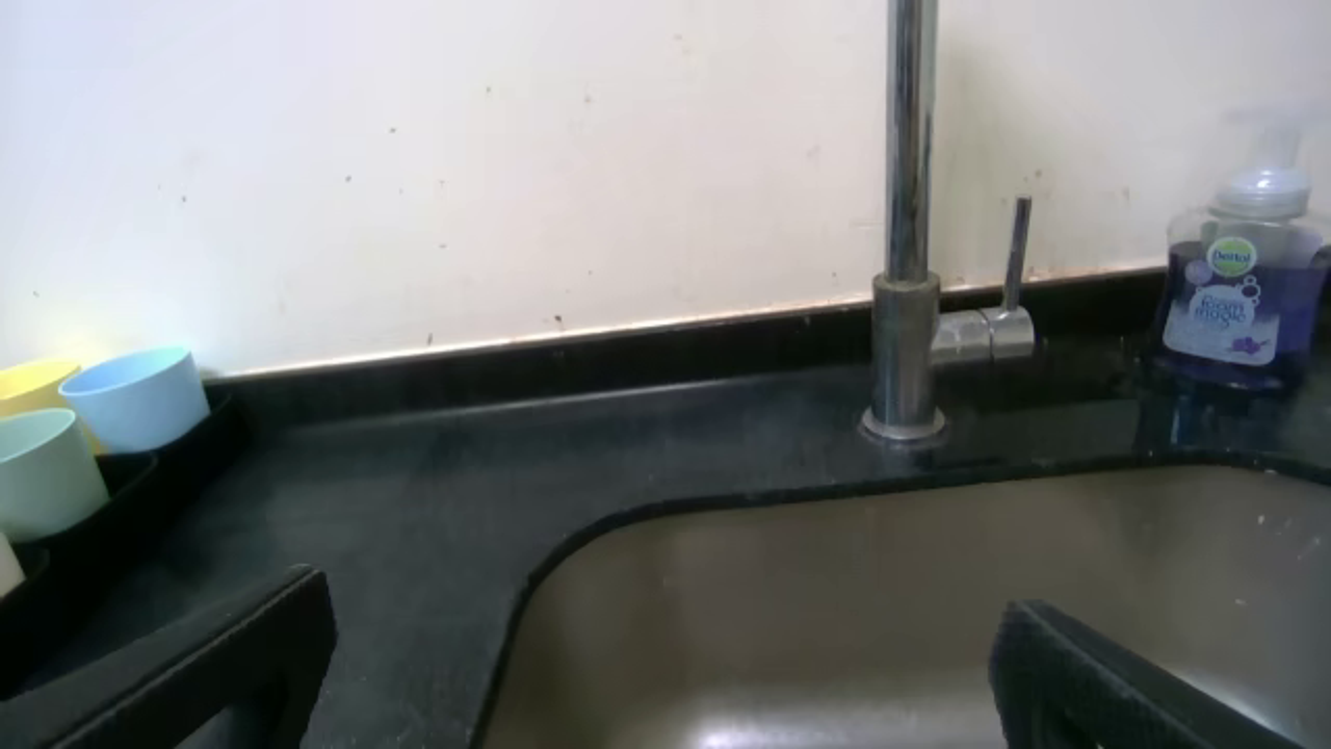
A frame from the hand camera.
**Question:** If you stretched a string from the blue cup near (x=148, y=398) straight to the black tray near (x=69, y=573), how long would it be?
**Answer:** approximately 5.2 in

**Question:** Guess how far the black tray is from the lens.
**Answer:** approximately 14.2 in

